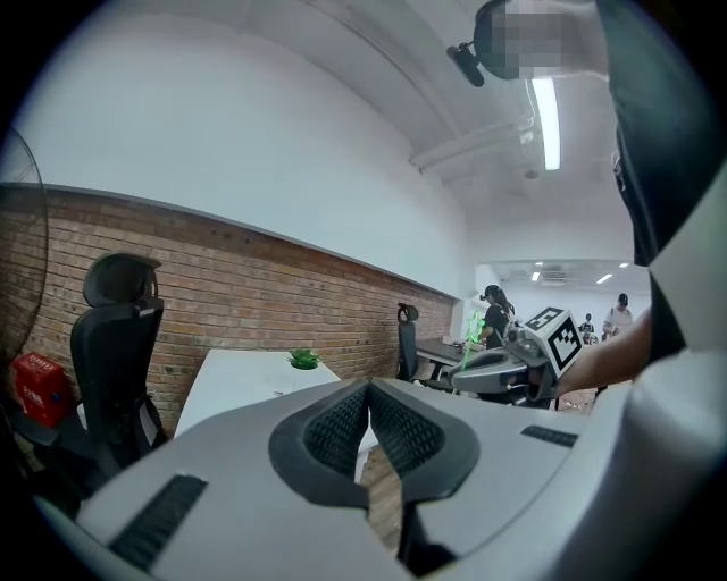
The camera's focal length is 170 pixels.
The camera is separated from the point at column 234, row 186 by 0.68 metres.
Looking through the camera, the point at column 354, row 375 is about 1.42 metres away.
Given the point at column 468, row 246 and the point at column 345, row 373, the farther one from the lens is the point at column 468, row 246.
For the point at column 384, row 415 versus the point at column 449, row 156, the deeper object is the point at column 449, row 156.
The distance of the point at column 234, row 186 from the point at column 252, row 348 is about 0.92 metres.
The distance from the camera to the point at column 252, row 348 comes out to 0.89 metres.
